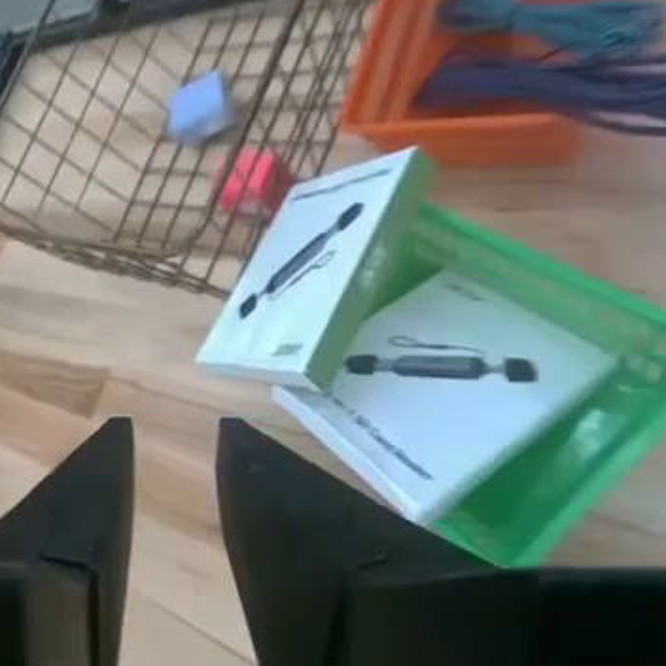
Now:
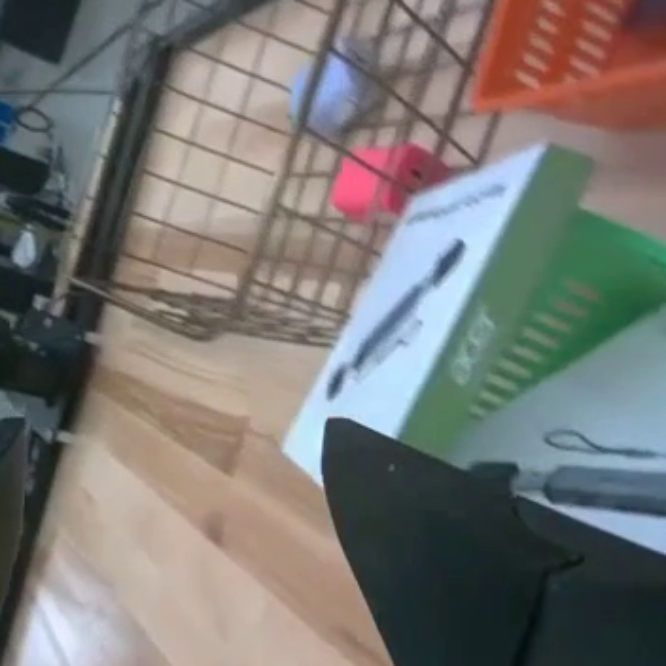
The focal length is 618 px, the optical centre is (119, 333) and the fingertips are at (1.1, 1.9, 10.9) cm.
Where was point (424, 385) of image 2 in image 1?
[345, 289]
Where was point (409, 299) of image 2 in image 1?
[316, 242]
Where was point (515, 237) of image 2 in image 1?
[399, 202]
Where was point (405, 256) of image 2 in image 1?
[299, 219]
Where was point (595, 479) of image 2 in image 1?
[419, 362]
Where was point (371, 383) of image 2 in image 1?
[289, 296]
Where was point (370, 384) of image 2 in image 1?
[288, 297]
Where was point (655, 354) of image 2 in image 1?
[440, 297]
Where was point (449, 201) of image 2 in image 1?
[333, 183]
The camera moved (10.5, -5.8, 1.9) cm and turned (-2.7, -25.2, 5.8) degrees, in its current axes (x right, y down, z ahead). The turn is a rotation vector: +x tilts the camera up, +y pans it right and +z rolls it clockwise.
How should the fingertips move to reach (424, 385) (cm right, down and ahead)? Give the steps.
Same point in image 1: (345, 289)
Lens distortion: small
Without the rotation = (345, 289) rotated by (2.7, 25.2, -5.8) degrees = (735, 192)
Shift in x = 735 − 424 = 311 px
Pixels from centre = 735 − 119 = 616 px
Depth = (focal length × move right − pixels from centre × move ahead) / shift = (618 × 10.5 − 616 × 1.9) / 311 = (6489 − 1170.4) / 311 = 5318.6 / 311 = 17.1 cm
Right of the camera = (x − centre x) × depth / focal length = (424 − 119) × 17.1 / 618 = 8.4 cm
Down from the camera = (y − centre y) × depth / focal length = (385 − 333) × 17.1 / 618 = 1.4 cm
Offset = (right, down, depth) − fingertips = (8.4, 1.4, 17.1) − (1.1, 1.9, 10.9) = (7.3, -0.5, 6.2) cm
Between the fingers? no
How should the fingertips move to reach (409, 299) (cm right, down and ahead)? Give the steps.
Same point in image 1: (316, 242)
Lens distortion: small
Without the rotation = (316, 242) rotated by (2.7, 25.2, -5.8) degrees = (680, 138)
Shift in x = 680 − 409 = 271 px
Pixels from centre = 680 − 119 = 561 px
Depth = (focal length × move right − pixels from centre × move ahead) / shift = (618 × 10.5 − 561 × 1.9) / 271 = (6489 − 1065.9) / 271 = 5423.1 / 271 = 20.0 cm
Right of the camera = (x − centre x) × depth / focal length = (409 − 119) × 20.0 / 618 = 9.4 cm
Down from the camera = (y − centre y) × depth / focal length = (299 − 333) × 20.0 / 618 = -1.1 cm
Offset = (right, down, depth) − fingertips = (9.4, -1.1, 20.0) − (1.1, 1.9, 10.9) = (8.3, -3.0, 9.1) cm
Between the fingers? no
